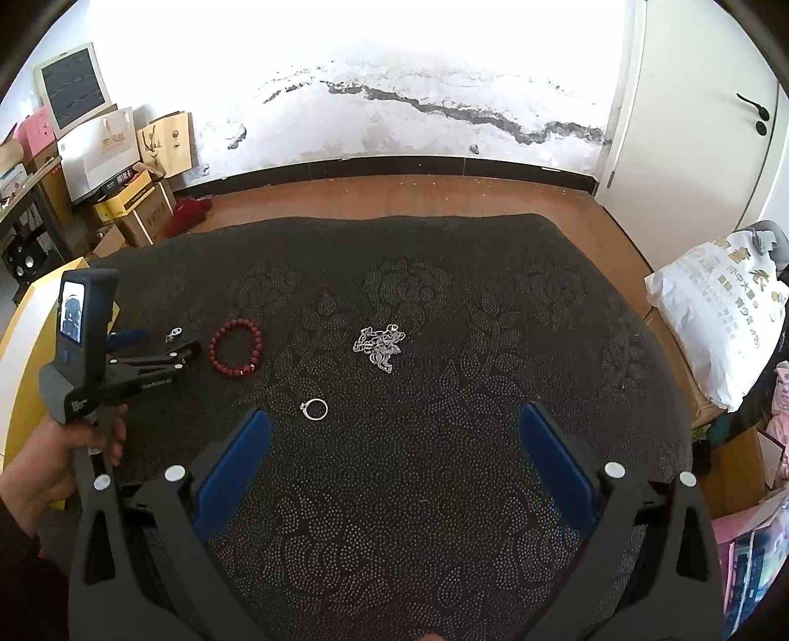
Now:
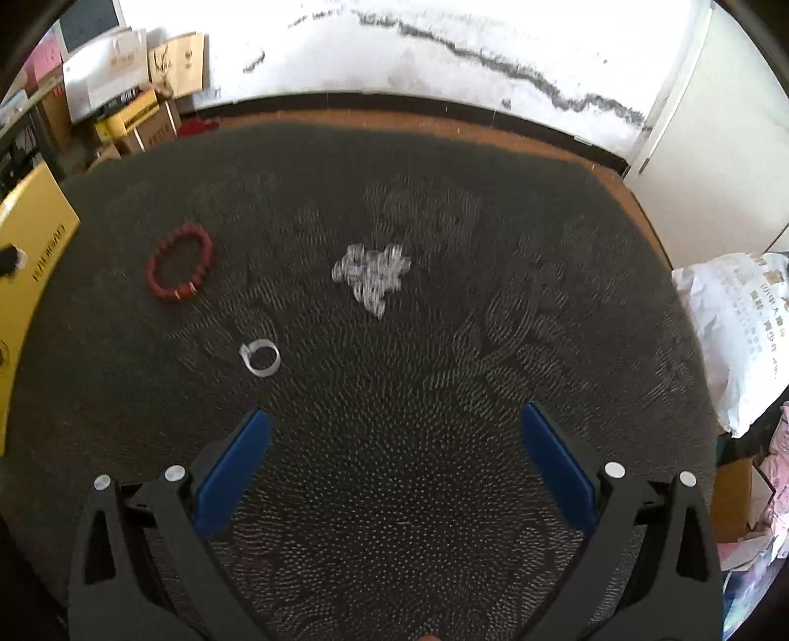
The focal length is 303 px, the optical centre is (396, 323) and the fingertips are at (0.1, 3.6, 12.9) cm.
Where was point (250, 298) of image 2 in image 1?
[298, 370]
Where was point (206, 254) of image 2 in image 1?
[257, 341]
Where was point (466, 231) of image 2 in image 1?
[442, 300]
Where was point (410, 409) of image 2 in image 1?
[417, 428]
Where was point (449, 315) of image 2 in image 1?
[436, 364]
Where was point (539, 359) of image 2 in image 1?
[502, 383]
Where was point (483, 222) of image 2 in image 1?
[454, 291]
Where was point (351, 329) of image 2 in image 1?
[372, 383]
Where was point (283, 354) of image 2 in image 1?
[329, 404]
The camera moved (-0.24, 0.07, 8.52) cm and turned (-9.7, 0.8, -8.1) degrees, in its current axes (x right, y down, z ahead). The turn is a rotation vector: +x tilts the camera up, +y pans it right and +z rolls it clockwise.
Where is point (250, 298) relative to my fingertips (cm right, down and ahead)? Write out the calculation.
Same point in image 1: (298, 370)
Lens distortion: too large to triangulate
Estimated depth ~ 16.5 cm
Right of the camera ~ -8.7 cm
Down from the camera ~ -1.5 cm
From the fingertips = (right, down, depth) - fingertips = (-8.7, -1.5, 16.5) - (0.1, 3.6, 12.9) = (-8.8, -5.1, 3.6) cm
Between the fingers? no
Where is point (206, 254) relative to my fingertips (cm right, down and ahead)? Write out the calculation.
Same point in image 1: (257, 341)
Lens distortion: too large to triangulate
Estimated depth ~ 17.3 cm
Right of the camera ~ -13.0 cm
Down from the camera ~ -4.7 cm
From the fingertips = (right, down, depth) - fingertips = (-13.0, -4.7, 17.3) - (0.1, 3.6, 12.9) = (-13.1, -8.3, 4.4) cm
Between the fingers? no
